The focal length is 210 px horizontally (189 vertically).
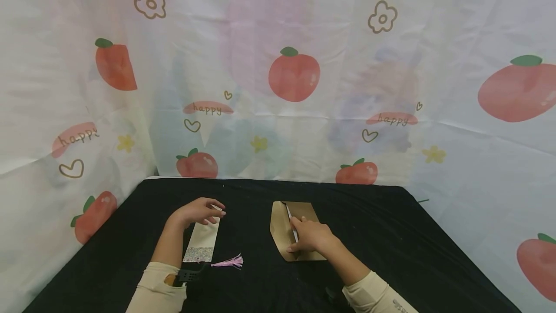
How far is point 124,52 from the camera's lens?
2.115ft

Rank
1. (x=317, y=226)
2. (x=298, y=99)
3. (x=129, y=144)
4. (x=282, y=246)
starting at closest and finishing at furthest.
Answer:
(x=317, y=226) → (x=282, y=246) → (x=298, y=99) → (x=129, y=144)

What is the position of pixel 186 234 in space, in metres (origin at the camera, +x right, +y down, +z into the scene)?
(-0.222, 0.236, 0.572)

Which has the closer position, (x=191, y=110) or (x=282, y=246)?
(x=282, y=246)

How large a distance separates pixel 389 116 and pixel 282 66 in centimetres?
38.3

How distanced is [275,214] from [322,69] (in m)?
0.502

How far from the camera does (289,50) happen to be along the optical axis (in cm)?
59.3

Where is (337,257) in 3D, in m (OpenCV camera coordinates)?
(0.139, 0.222, 0.416)

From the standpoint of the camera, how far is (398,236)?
0.594 meters

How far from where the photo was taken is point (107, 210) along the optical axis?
0.613m

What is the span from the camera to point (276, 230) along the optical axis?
0.594 meters

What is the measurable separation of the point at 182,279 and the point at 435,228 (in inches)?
27.88

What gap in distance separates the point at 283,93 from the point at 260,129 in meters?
0.149

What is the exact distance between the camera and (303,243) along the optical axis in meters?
0.480

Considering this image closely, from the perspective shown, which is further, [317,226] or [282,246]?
[282,246]

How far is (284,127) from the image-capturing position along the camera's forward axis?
70.7 cm

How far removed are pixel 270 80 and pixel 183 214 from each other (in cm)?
47.2

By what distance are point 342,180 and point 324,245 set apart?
43.0 centimetres

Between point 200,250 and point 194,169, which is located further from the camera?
point 194,169

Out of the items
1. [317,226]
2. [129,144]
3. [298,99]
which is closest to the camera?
[317,226]

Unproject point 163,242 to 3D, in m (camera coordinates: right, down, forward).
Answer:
(-0.209, 0.190, 0.421)

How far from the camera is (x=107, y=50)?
611 mm

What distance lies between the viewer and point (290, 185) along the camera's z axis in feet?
2.622
